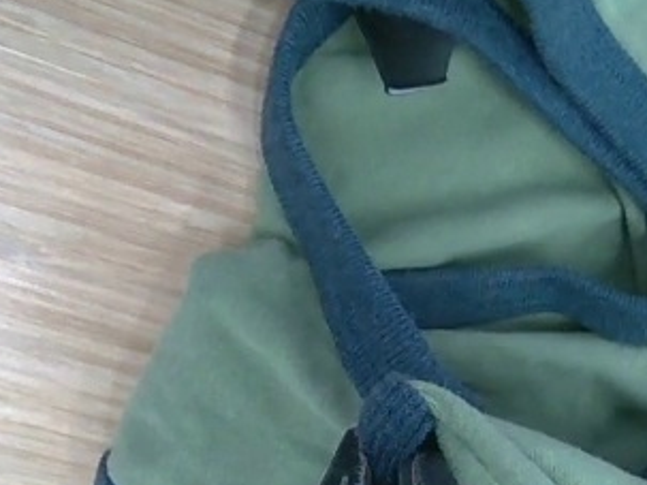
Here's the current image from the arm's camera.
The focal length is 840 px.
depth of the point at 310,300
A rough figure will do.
~20 centimeters
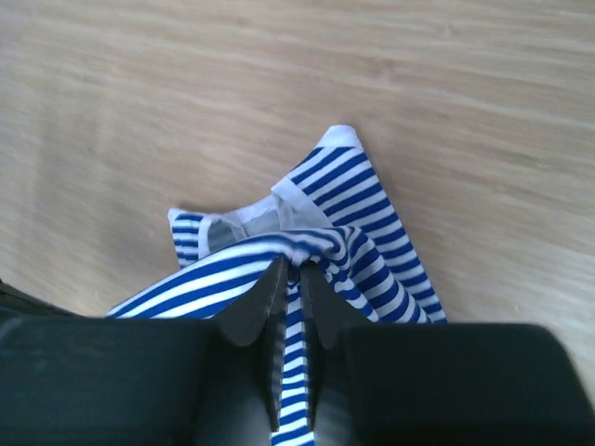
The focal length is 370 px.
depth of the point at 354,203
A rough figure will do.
~21 centimeters
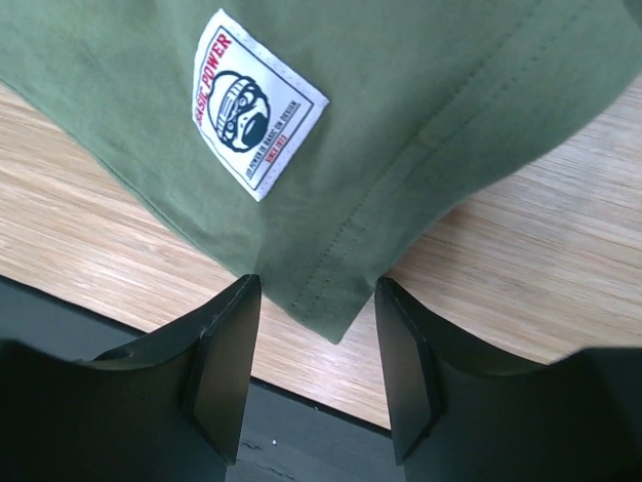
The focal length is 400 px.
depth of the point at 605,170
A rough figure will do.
~11 centimeters
